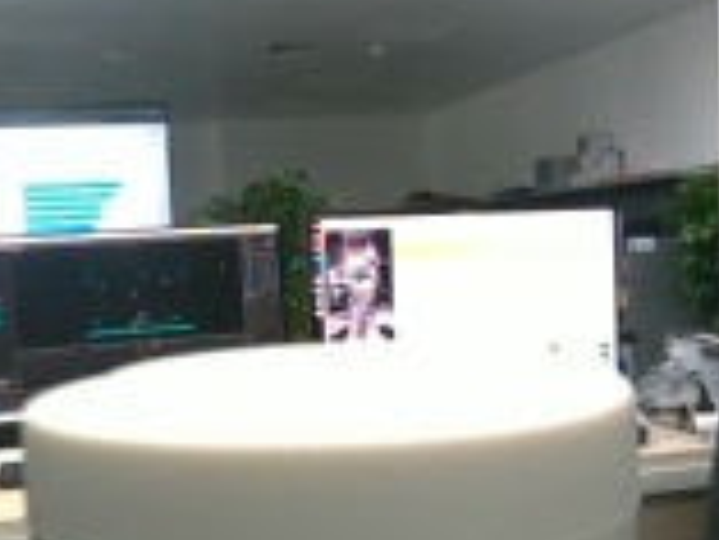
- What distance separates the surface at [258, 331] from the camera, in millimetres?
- 1656 mm
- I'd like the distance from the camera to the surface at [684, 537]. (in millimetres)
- 1488 mm
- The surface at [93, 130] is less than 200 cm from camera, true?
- Nope
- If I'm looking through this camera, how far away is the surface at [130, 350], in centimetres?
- 159.0 cm
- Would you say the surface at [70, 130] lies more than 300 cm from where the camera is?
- Yep
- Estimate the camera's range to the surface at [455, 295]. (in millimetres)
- 1711 mm
